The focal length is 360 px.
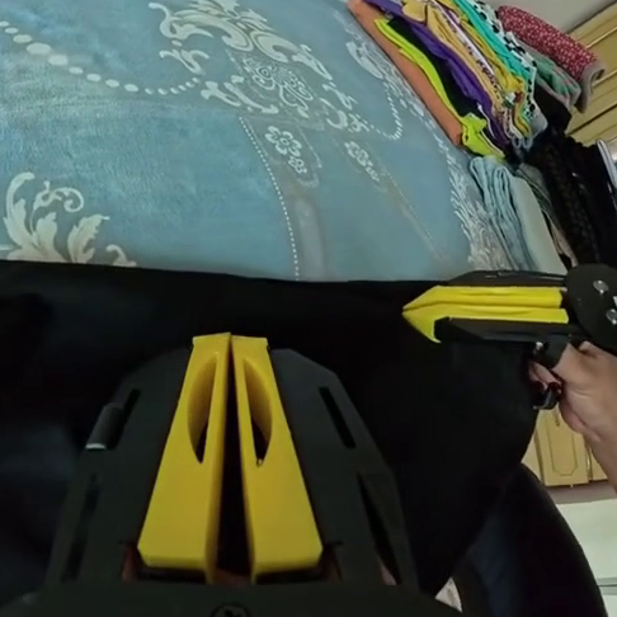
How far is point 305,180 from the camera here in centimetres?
42.9

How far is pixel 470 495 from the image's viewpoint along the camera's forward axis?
404mm

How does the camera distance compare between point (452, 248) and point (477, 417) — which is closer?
point (477, 417)

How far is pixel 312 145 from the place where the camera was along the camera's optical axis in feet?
1.56

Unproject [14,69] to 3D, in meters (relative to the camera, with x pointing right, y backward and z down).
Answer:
(-0.275, -0.235, -0.260)

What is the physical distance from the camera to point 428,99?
927mm

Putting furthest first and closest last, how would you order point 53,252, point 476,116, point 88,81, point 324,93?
point 476,116
point 324,93
point 88,81
point 53,252

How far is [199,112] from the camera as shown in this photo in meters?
0.36

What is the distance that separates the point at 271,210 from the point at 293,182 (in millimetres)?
66

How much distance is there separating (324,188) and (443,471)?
371 mm

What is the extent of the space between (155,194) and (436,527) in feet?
1.48

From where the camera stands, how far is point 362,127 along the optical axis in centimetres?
60.2

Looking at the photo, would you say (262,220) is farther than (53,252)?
Yes

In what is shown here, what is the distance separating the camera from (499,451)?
1.565 ft

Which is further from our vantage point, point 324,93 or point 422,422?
point 324,93

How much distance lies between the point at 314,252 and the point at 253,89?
0.26 metres

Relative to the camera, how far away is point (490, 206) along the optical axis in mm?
884

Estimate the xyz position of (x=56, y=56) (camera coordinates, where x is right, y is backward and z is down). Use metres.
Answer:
(-0.250, -0.271, -0.289)

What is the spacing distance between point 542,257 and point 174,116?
2.945 feet

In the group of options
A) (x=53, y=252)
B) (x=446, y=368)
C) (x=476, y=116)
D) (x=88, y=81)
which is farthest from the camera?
(x=476, y=116)

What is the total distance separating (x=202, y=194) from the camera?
32.2 centimetres

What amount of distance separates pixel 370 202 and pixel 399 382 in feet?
0.85

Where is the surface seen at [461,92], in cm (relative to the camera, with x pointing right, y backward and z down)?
(44.3, -86.6, -59.2)
